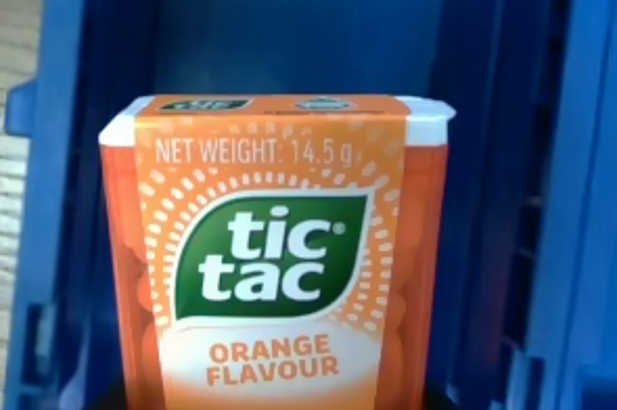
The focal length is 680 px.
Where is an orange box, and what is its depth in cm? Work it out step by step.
Location: (272, 191)
Edge pixels: (120, 321), (427, 321)
Size in pixels = 427 - 120 = 307 px
True size ≈ 3.5 cm
Distance = focal length * true size / size in pixels = 680 * 3.5 / 307 = 7.8 cm
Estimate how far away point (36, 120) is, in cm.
11.6
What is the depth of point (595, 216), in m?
0.119
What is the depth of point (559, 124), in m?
0.117
